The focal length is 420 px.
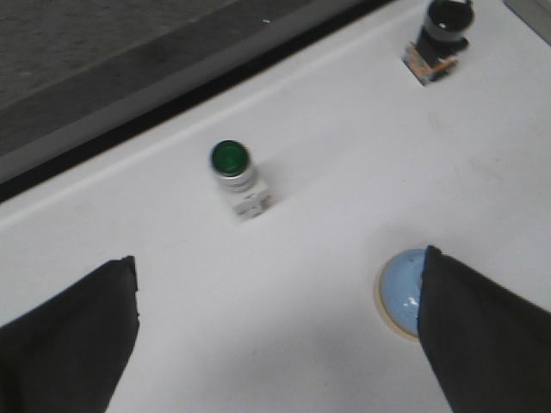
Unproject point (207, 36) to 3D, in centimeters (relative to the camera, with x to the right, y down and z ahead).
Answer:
(-4.7, -10.4, 29.2)

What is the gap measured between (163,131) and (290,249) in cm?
14.7

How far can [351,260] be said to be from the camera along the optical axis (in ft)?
1.023

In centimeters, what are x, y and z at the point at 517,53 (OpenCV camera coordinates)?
(21.5, -11.9, 37.9)

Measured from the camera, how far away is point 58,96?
0.884 ft

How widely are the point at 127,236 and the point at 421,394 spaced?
234 millimetres

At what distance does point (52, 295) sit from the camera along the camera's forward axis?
0.307 metres

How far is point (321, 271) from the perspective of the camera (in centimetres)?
30.9

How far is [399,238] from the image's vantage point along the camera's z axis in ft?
1.042

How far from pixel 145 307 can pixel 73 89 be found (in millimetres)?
156

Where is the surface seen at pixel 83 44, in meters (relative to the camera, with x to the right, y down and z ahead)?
(-0.123, -0.091, 0.272)

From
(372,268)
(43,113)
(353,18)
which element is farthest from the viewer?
(353,18)

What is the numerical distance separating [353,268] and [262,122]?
0.142 m

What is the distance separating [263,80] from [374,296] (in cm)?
20.4

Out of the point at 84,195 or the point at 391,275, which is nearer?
the point at 391,275

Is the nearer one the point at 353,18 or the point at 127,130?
the point at 127,130

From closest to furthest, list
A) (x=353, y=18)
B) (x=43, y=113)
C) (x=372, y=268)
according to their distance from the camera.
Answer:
(x=43, y=113)
(x=372, y=268)
(x=353, y=18)

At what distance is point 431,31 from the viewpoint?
328 mm

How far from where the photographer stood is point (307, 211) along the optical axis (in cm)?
32.8

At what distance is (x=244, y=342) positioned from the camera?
0.959ft

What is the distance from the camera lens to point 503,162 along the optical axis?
339 millimetres

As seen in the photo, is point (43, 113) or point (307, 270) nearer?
point (43, 113)

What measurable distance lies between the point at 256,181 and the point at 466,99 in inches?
8.01
